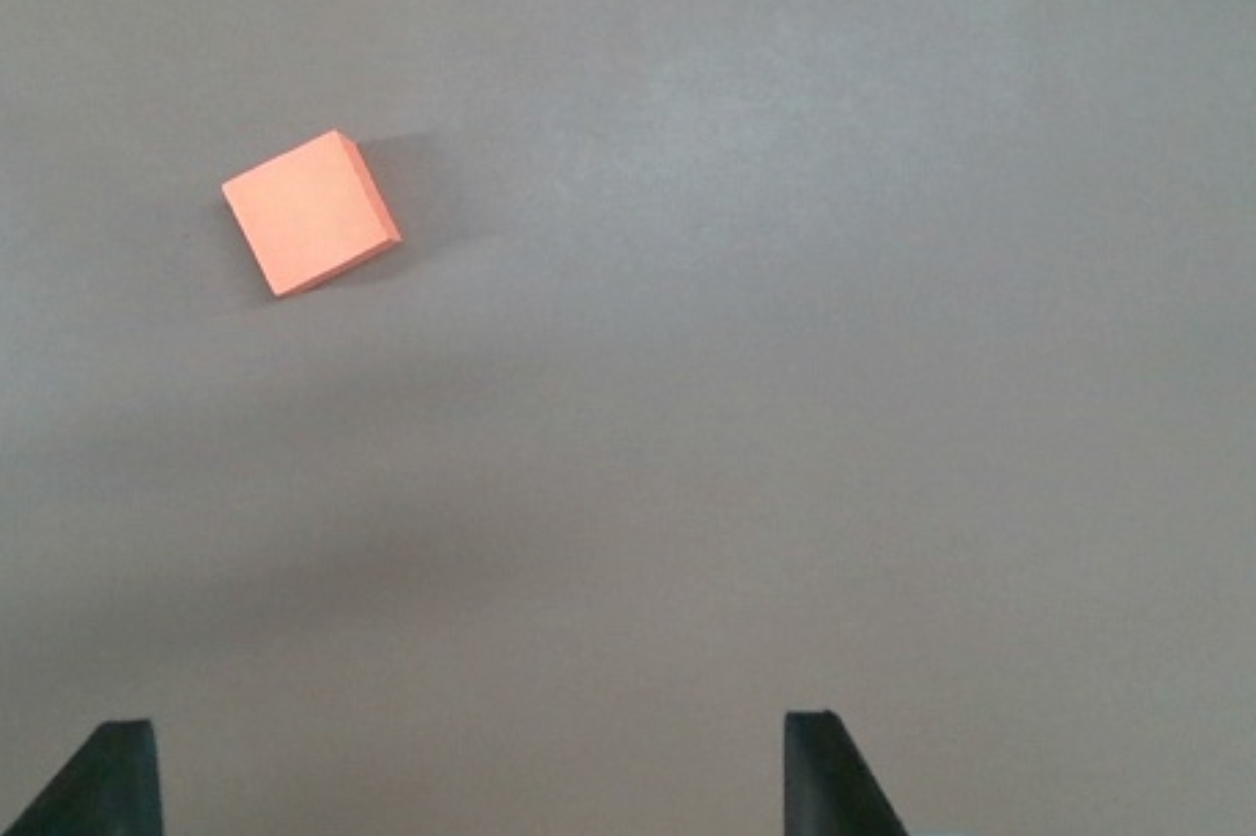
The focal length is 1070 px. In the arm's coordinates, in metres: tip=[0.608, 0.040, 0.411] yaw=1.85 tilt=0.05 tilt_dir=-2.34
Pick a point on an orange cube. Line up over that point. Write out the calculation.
Orange cube: pixel (311, 212)
Where the gripper would land: (538, 393)
Error right in the image ~ -0.107 m
Error up in the image ~ 0.096 m
Image right, in the arm's axes = (cos(yaw), sin(yaw)) = (cos(1.85), sin(1.85)) = (-0.276, 0.961)
Image up, in the arm's axes = (-sin(yaw), cos(yaw)) = (-0.961, -0.276)
Move = error right * image right + error up * image up = -0.107 * (-0.276, 0.961) + 0.096 * (-0.961, -0.276) = (-0.063, -0.129) m
Target = tip + move = (0.608, 0.040) + (-0.063, -0.129) = (0.545, -0.089) m
Length of the move = sqrt((-0.063)**2 + (-0.129)**2) = 0.144 m
Lined up already (within 0.02 m)? 0.144 >= 0.02, so no
